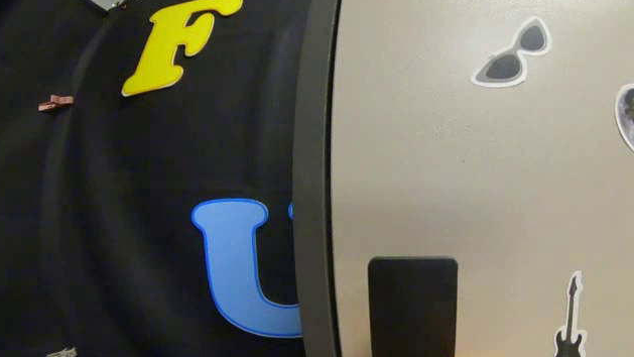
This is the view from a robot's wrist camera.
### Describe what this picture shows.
A pale panel with stickers of sunglasses and a guitar stands in front of a black cloth that has large colourful letters on it.

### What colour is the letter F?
The letter F is yellow.

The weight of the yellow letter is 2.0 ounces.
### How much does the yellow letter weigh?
2.0 ounces

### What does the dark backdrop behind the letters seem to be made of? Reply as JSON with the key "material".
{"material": "fabric"}

### In terms of distance to the camera, which is greater: the spot seen at x=414, y=353 or the spot seen at x=550, y=182?
The spot seen at x=550, y=182.

